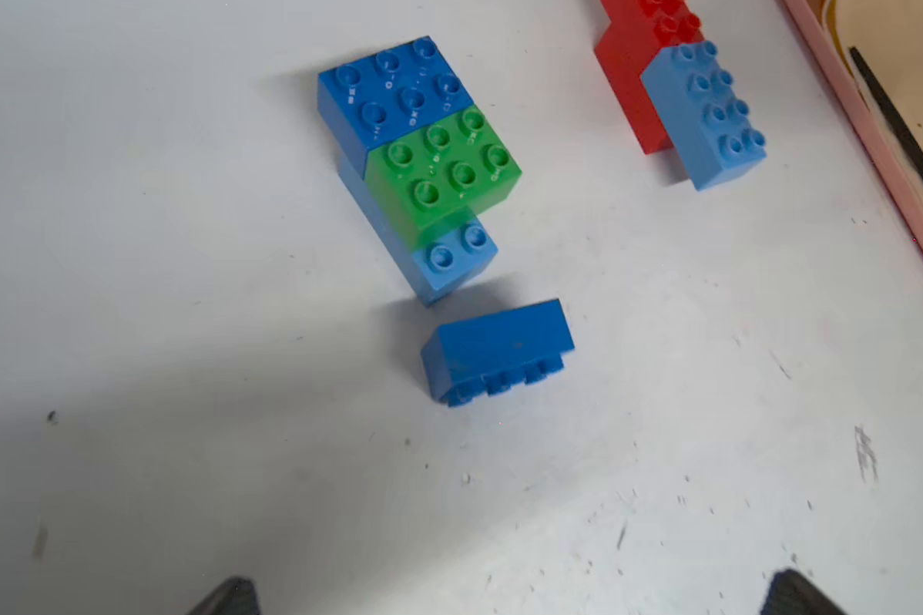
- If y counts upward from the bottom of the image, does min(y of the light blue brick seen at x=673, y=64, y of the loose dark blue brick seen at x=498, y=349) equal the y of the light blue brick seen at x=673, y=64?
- No
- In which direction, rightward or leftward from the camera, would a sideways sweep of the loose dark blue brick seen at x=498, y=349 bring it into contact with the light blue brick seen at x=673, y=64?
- Rightward
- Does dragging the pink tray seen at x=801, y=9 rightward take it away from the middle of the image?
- Yes
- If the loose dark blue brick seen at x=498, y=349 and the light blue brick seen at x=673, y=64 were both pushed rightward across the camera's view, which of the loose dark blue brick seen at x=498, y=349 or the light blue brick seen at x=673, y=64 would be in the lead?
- The light blue brick
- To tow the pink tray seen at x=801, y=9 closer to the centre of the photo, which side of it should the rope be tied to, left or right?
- Left
